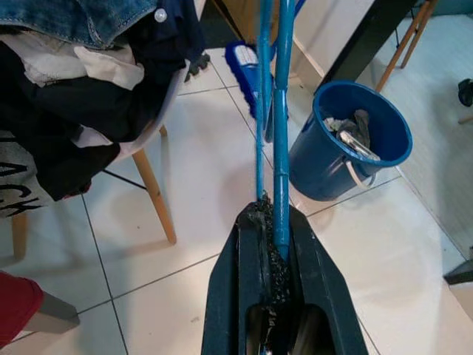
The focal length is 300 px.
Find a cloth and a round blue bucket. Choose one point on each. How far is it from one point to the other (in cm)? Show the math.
Cloth: at (52, 59), depth: about 28.5 cm
Round blue bucket: at (326, 168), depth: about 87.5 cm
Gap in the image plane: about 44.9 cm
Depth gap = 87.5 - 28.5 = 59.0 cm
Distance = sqrt(gap in the image plane^2 + depth gap^2) = sqrt(44.9^2 + 59.0^2) = 74.1 cm
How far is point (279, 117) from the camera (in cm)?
8.6
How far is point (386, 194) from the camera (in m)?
1.13
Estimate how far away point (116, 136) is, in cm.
34.8
